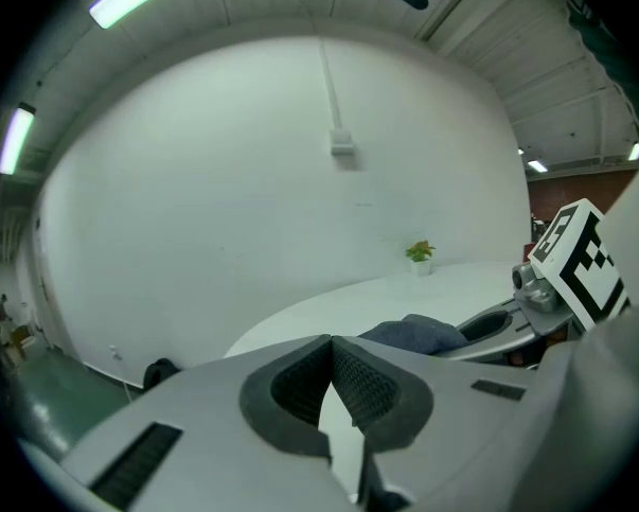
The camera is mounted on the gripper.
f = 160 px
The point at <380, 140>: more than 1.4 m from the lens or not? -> no
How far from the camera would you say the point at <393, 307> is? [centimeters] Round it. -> approximately 40 cm
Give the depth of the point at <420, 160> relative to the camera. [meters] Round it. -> approximately 0.62 m
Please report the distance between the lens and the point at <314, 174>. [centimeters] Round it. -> approximately 60 cm
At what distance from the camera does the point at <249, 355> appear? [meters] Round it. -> approximately 0.08 m
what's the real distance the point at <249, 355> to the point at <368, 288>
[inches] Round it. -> approximately 21 in
